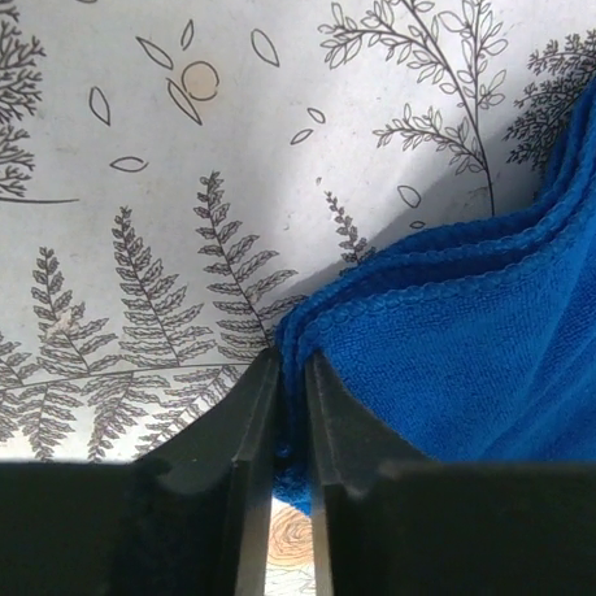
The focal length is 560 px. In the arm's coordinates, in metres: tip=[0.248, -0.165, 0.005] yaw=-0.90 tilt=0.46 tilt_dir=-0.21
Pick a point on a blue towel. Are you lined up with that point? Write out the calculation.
Blue towel: pixel (538, 326)
Going straight down, the gripper lands at: (286, 354)
Offset right in the picture ≈ 0.071 m
Offset up in the picture ≈ 0.001 m
Picture right, in the arm's axes = (cos(yaw), sin(yaw)) = (cos(-0.90), sin(-0.90)) = (0.622, -0.783)
Picture up, in the arm's axes = (-sin(yaw), cos(yaw)) = (0.783, 0.622)
Move = offset right × picture right + offset up × picture up = 0.071 × (0.622, -0.783) + 0.001 × (0.783, 0.622) = (0.045, -0.055) m
Target = tip + move = (0.248, -0.165) + (0.045, -0.055) = (0.293, -0.220) m
Distance to move = √(0.045² + (-0.055)²) = 0.071 m
Lined up (within 0.02 m)? 0.071 ≥ 0.02, so no
